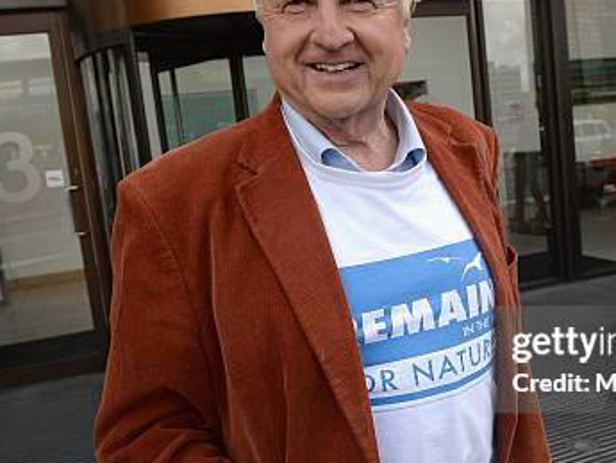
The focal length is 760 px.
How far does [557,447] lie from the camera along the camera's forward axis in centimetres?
350

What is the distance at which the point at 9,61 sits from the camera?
5.12m

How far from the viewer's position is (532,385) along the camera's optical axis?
1.31 m

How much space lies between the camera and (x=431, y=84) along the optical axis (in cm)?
610

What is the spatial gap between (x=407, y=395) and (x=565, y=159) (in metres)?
5.73

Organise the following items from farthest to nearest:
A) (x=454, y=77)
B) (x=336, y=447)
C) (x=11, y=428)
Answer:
(x=454, y=77) > (x=11, y=428) > (x=336, y=447)

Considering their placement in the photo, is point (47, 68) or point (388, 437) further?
point (47, 68)

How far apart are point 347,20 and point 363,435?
0.56m

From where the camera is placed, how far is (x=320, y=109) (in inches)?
43.2

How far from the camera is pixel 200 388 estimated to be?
1.07m

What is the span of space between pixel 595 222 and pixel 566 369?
475 centimetres

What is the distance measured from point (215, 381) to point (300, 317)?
0.17m

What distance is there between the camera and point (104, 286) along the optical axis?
5370 mm

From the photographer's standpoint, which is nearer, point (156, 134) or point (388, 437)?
point (388, 437)

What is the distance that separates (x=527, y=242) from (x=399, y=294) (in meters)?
5.68

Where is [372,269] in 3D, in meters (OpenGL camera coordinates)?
(0.09, -0.05, -1.07)

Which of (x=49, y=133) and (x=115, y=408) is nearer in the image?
(x=115, y=408)

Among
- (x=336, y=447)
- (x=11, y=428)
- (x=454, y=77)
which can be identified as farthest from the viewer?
(x=454, y=77)

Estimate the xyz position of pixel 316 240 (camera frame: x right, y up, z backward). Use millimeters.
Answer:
(13, -12, -1036)

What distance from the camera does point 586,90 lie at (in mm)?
6393

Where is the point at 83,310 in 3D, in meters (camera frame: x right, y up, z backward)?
(-1.52, -0.54, -5.43)

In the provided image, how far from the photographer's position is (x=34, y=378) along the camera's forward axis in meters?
5.38

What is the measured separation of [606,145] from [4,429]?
16.8 ft
